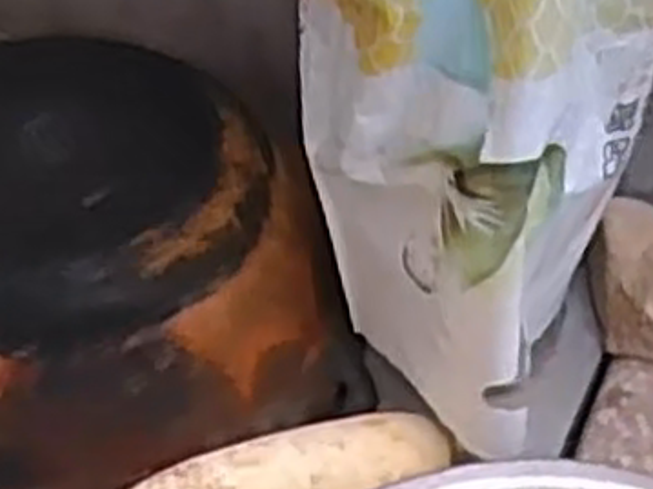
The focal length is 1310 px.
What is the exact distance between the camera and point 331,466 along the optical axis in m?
0.71

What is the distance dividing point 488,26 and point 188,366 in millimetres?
269

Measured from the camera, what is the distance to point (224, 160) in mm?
758

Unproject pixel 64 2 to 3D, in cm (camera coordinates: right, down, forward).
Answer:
(-18.6, -17.3, 95.3)

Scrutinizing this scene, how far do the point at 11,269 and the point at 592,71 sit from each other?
31.3 cm

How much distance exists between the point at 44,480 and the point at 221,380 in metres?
0.10

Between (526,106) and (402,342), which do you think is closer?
(526,106)

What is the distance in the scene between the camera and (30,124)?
0.75 metres

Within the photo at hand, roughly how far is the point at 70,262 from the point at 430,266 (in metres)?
0.19

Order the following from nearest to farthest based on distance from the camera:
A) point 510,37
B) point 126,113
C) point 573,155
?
point 510,37
point 573,155
point 126,113

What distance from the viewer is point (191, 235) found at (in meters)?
0.72

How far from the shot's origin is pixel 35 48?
0.81 metres

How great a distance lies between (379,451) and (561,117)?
0.23 metres

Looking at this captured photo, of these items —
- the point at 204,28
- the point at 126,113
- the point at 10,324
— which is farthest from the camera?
the point at 204,28

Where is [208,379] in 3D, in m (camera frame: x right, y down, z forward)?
(-0.062, 0.072, 0.721)

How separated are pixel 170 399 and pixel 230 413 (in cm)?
3.7

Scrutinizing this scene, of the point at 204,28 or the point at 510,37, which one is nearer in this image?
the point at 510,37

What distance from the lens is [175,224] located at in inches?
28.44

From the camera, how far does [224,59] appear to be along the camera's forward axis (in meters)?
0.88

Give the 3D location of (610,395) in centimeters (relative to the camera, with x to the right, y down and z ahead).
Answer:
(17.2, 9.2, 78.7)

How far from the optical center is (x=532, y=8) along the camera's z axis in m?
0.53

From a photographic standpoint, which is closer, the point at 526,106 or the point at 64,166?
the point at 526,106

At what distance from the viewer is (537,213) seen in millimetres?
620
